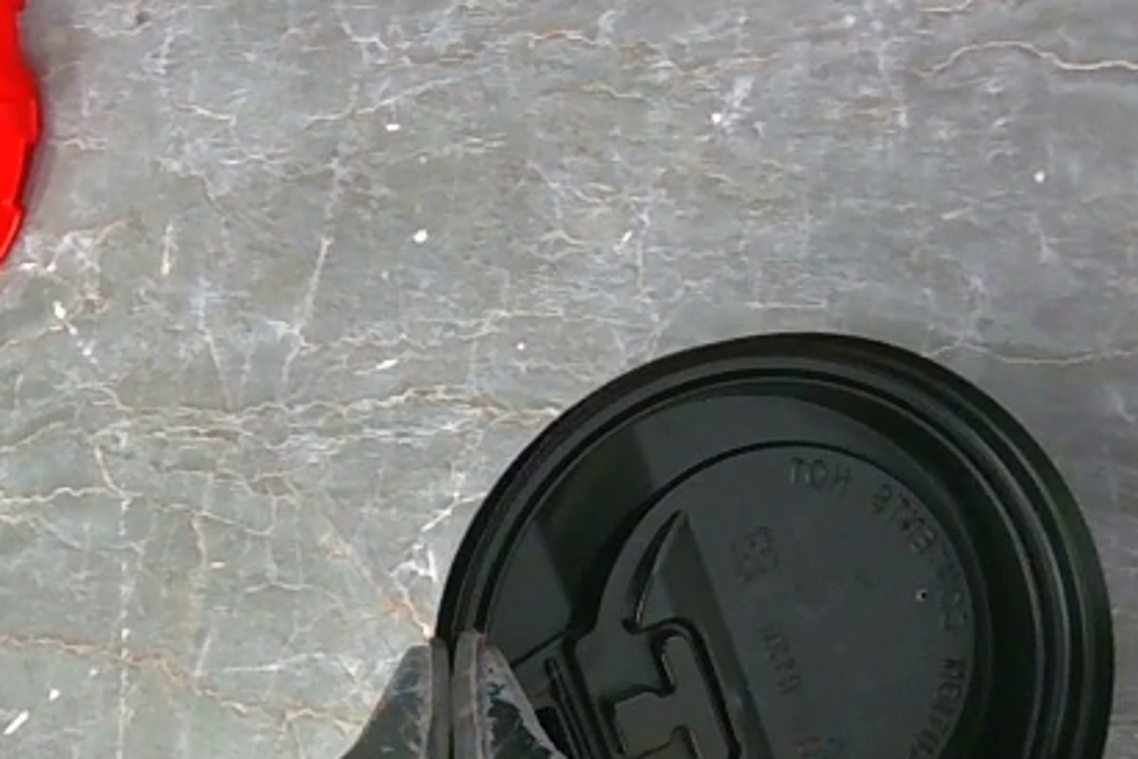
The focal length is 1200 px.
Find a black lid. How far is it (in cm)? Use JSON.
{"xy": [779, 572], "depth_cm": 16.6}
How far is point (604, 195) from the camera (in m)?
0.234
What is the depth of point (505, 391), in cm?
23.9
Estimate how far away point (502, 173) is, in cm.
24.4
